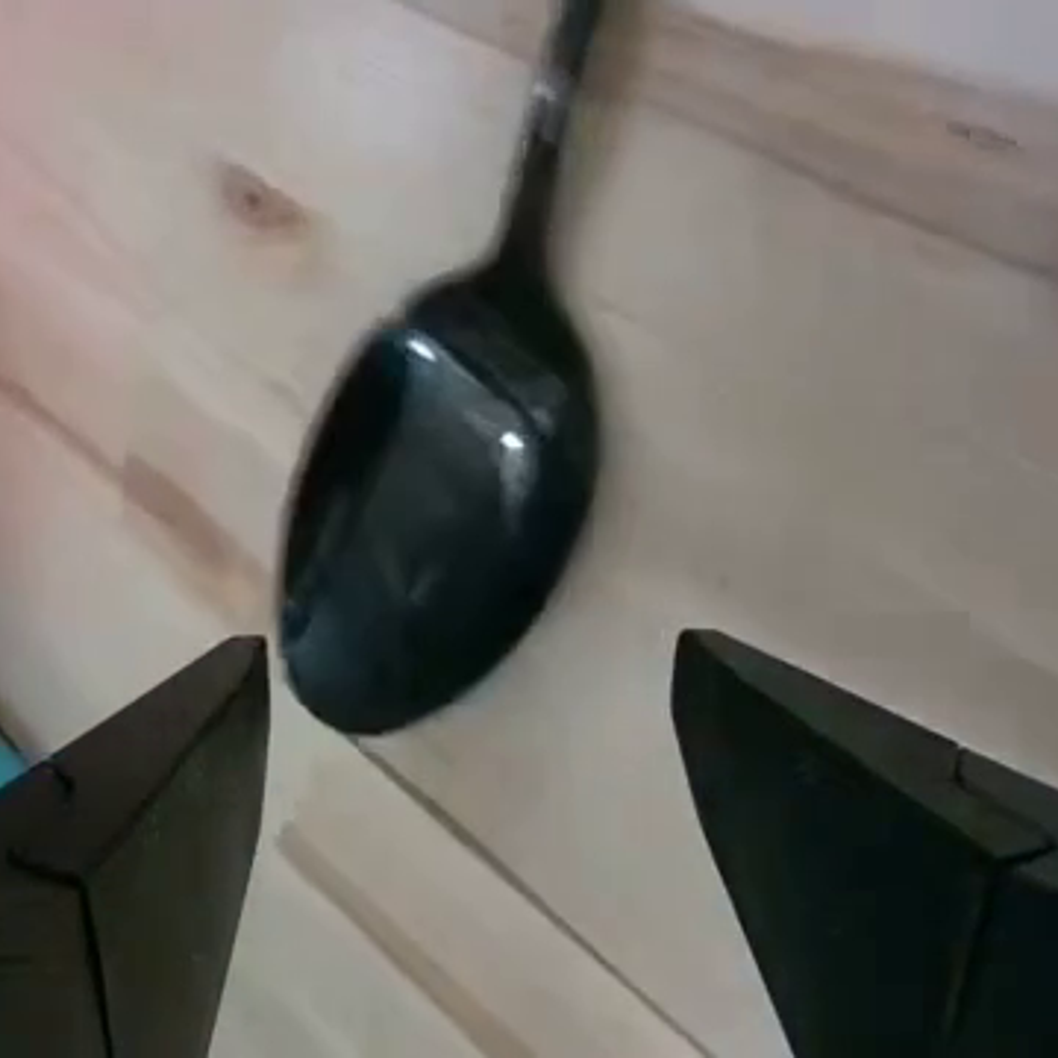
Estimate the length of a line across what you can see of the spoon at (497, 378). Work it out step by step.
Actual size ≈ 3.3 cm
Edges: (386, 323), (599, 429)
Size in pixels = √((599 − 386)² + (429 − 323)²) = 238 px
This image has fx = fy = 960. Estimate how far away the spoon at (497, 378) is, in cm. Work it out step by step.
Depth = focal length × actual size / size in pixels = 960 × 3.3 / 238 = 13.3 cm
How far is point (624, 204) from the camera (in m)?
0.123
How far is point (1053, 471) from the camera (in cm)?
10.2
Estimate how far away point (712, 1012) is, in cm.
15.4
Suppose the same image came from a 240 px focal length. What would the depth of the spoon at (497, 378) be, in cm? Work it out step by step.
Depth = focal length × actual size / size in pixels = 240 × 3.3 / 238 = 3.3 cm
